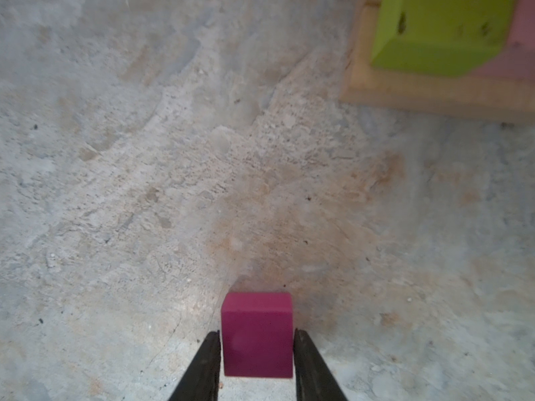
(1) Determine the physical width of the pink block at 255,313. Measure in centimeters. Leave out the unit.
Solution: 2.8
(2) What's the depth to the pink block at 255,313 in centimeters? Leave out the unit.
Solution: 8.9
